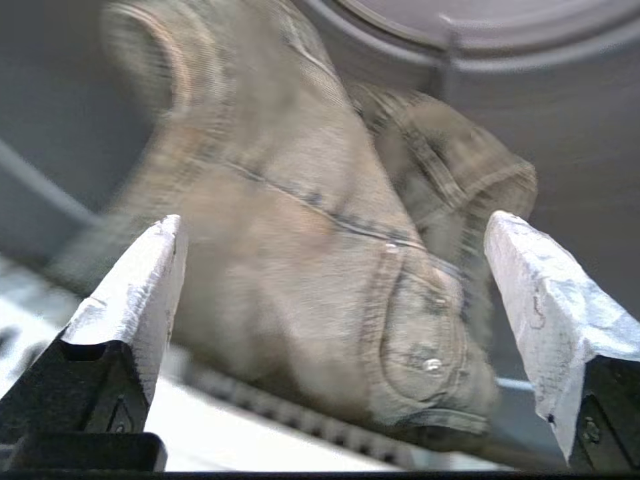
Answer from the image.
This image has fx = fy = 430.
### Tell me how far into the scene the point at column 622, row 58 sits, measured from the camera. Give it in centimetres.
53.7 centimetres

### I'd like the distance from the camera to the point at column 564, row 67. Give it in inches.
22.5 inches

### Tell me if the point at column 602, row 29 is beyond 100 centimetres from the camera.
No

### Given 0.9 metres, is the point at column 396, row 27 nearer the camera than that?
Yes

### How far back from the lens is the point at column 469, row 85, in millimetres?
608 millimetres

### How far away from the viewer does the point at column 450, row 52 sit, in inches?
24.1 inches

